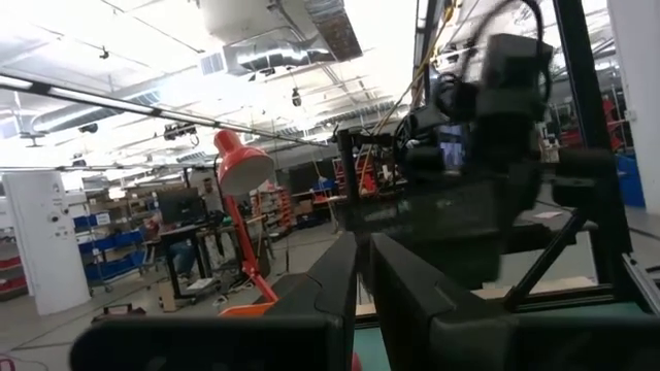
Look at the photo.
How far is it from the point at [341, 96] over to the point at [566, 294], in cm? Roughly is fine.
I'd say 491 cm.
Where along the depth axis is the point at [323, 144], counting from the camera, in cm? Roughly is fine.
Somewhere near 537 cm.
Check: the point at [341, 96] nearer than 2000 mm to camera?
nope
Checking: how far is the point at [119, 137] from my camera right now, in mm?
Its depth is about 5085 mm.
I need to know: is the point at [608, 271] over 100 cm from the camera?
nope
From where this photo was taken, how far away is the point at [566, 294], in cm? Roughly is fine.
Estimated at 76 cm.
